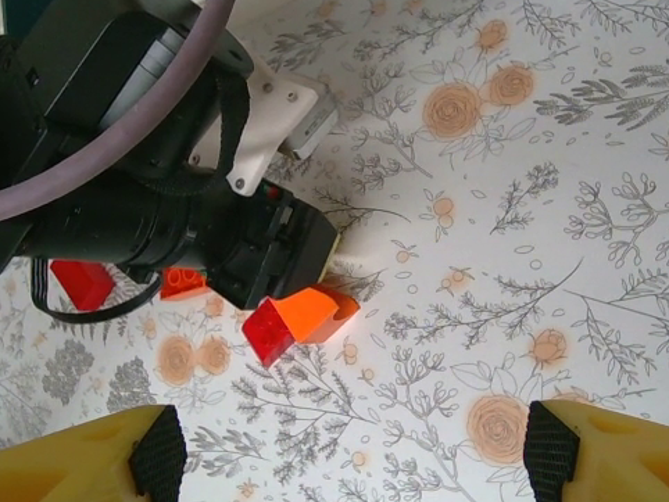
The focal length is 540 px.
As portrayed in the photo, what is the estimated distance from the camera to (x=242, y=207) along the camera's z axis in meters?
0.290

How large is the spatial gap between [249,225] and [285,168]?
139 millimetres

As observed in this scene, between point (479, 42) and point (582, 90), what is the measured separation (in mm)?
76

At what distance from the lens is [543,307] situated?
12.40 inches

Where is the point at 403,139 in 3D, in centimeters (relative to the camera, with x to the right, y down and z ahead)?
(4.8, -7.8, 37.1)

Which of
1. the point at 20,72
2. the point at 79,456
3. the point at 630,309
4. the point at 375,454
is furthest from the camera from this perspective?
the point at 375,454

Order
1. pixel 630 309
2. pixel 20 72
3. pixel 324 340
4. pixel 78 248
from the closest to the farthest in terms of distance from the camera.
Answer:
pixel 20 72 < pixel 78 248 < pixel 630 309 < pixel 324 340

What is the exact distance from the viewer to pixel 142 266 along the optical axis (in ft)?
0.883

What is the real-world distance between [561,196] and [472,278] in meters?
0.072

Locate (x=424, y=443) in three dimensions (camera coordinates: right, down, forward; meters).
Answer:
(0.056, 0.119, 0.342)

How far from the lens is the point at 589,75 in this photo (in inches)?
12.38

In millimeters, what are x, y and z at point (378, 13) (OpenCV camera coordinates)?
(33, -177, 393)

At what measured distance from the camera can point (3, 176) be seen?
0.629ft

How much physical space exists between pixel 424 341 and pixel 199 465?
0.683ft

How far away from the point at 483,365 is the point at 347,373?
0.093 metres

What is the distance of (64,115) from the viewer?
187 millimetres

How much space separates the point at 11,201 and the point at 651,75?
1.051ft

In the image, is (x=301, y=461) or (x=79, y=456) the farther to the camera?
(x=301, y=461)

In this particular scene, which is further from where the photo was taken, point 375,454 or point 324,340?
point 324,340

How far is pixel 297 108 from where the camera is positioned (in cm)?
28.0

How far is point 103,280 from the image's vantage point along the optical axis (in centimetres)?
48.7

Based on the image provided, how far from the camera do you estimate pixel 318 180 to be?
15.83 inches

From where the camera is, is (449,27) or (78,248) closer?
(78,248)
